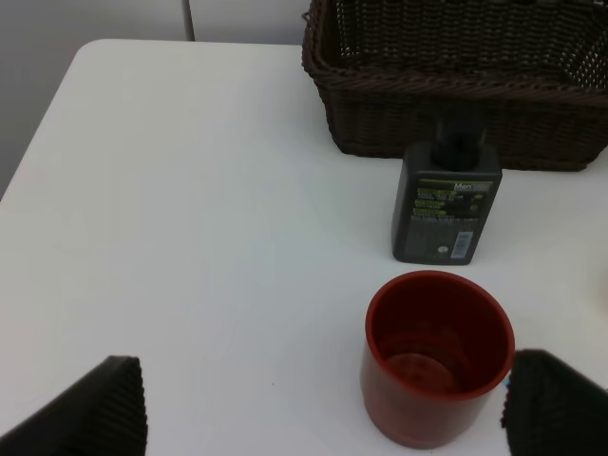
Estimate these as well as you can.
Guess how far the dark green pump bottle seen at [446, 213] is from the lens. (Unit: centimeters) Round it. It's about 40 cm away.
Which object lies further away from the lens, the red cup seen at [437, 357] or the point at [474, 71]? The point at [474, 71] is deeper.
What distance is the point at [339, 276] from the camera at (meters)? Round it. I'd say 0.44 m.
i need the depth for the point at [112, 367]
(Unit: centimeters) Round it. Estimated at 11 cm.
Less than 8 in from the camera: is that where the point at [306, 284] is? No
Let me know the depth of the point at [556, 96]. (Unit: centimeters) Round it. That's 44 cm.
